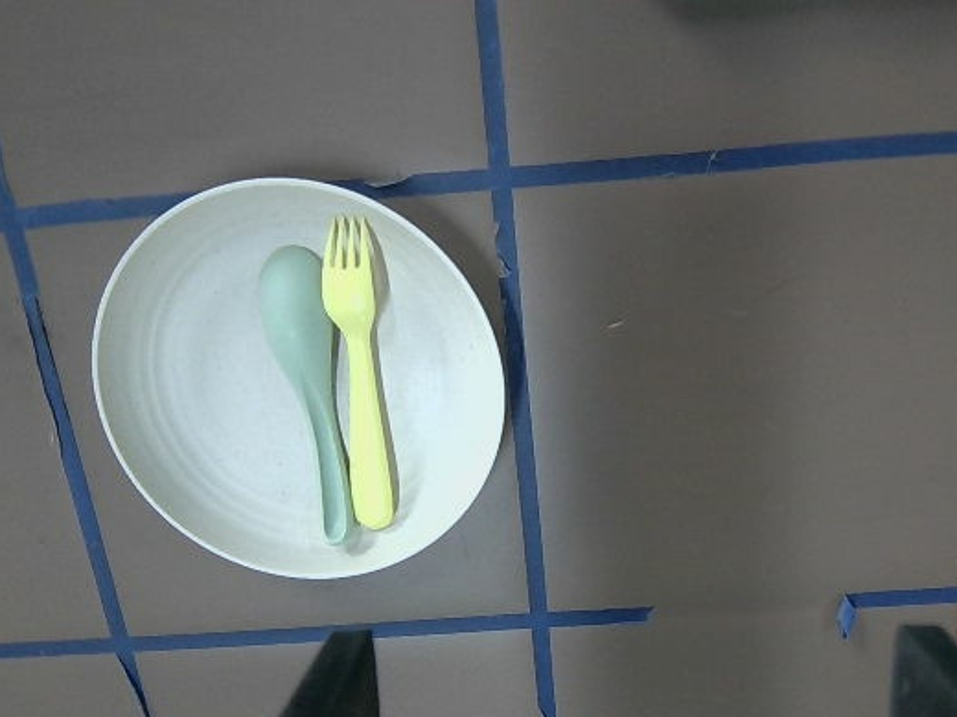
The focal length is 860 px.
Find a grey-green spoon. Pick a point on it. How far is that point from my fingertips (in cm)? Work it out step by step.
Where the fingertips would meet: pixel (632, 647), depth ≈ 15.9 cm
Grey-green spoon: pixel (300, 331), depth ≈ 41.4 cm
Forward = object depth - fingertip depth = 41.4 - 15.9 = 25.5 cm
Right of the fingertips ≈ -14.1 cm
Down from the fingertips ≈ -9.0 cm
Distance = √(forward² + right² + down²) = √(25.5² + (-14.1)² + (-9.0)²) = 30.5 cm
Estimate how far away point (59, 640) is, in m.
0.49
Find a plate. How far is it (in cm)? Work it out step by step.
Pixel: (207, 423)
Edges: (146, 228), (447, 528)
Size in the image = √((447 - 146)² + (528 - 228)²) = 425 px
True size ≈ 19.7 cm
Distance = focal length · true size / size in the image = 860 · 19.7 / 425 = 39.9 cm
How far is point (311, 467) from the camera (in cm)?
45.0
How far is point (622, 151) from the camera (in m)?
0.40
